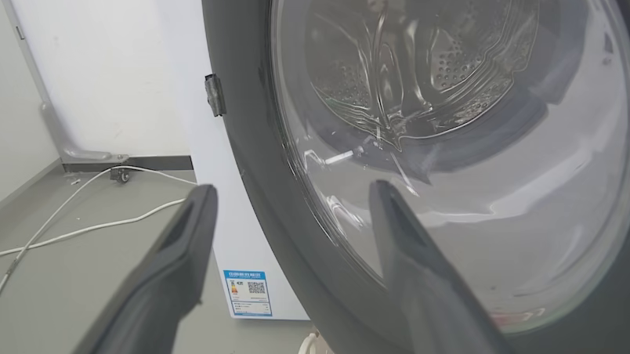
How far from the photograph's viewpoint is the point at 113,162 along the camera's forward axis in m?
1.190

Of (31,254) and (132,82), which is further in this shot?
(132,82)

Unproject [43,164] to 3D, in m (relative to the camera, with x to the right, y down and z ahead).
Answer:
(-0.823, -0.037, 1.132)

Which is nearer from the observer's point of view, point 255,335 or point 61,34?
point 255,335

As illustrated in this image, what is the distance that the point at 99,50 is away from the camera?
104.4 cm

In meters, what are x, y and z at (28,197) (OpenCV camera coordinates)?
(-0.861, 0.063, 1.122)

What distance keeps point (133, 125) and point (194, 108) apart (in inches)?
31.96

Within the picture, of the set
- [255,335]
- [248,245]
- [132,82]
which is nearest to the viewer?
[248,245]

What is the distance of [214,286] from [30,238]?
573 mm

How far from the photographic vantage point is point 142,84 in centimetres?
108.8

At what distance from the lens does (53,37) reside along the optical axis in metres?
1.034

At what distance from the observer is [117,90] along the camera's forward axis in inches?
43.53

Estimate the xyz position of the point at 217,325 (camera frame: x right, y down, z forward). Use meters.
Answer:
(-0.182, 0.275, 0.712)

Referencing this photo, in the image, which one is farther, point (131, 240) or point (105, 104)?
point (105, 104)

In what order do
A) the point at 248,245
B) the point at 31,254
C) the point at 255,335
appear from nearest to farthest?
the point at 248,245, the point at 255,335, the point at 31,254

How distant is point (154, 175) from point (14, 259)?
1.411ft

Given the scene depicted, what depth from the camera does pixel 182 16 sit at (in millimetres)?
412

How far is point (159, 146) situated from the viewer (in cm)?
120.1

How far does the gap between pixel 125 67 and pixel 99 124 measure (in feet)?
0.723

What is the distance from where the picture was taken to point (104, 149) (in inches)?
47.81

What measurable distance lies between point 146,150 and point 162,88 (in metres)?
0.234

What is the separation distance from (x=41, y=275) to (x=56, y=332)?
0.206 m

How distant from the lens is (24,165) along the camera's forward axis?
106.6 centimetres
